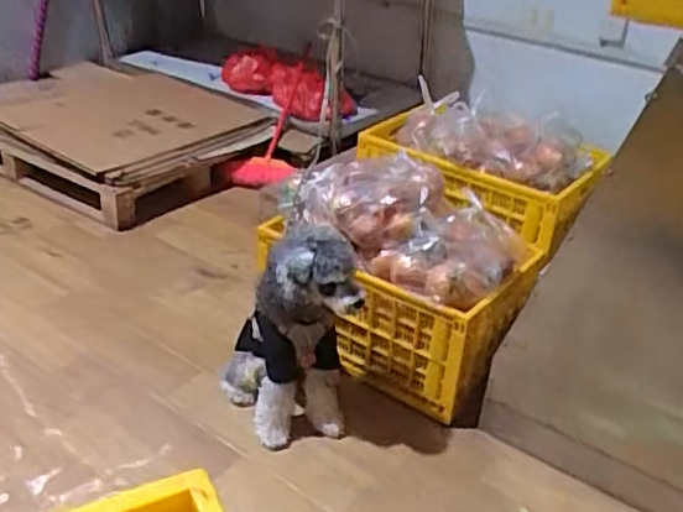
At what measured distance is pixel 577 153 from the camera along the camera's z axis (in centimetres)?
188.9

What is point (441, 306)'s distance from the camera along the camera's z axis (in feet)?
5.234

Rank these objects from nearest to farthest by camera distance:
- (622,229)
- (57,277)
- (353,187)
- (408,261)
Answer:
(622,229) < (408,261) < (353,187) < (57,277)

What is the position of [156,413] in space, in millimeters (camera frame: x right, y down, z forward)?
(-453, 387, 1790)

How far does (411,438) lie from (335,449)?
0.733 ft

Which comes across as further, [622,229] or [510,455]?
[510,455]

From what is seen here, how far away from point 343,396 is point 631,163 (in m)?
0.936

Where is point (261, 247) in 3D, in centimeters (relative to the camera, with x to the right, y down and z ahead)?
(-24.1, -2.4, 220.6)

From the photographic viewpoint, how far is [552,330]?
5.144 feet

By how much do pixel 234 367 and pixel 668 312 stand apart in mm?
988

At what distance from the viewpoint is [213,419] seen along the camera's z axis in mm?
1795

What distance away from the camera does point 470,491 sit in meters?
1.505

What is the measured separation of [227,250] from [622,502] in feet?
5.627

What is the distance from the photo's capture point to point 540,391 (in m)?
1.626

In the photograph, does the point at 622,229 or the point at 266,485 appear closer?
the point at 622,229

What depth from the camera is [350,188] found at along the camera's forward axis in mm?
1883

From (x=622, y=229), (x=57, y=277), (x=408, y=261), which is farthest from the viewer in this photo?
(x=57, y=277)

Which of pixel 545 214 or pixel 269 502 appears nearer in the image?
pixel 269 502

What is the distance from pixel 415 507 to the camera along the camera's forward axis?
4.798 feet

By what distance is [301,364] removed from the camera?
1.631 metres

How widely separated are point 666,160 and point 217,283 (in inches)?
66.73

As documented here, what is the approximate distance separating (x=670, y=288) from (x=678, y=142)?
31.4 centimetres

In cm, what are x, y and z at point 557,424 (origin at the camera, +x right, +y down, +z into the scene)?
(47.4, 37.1, 160.3)
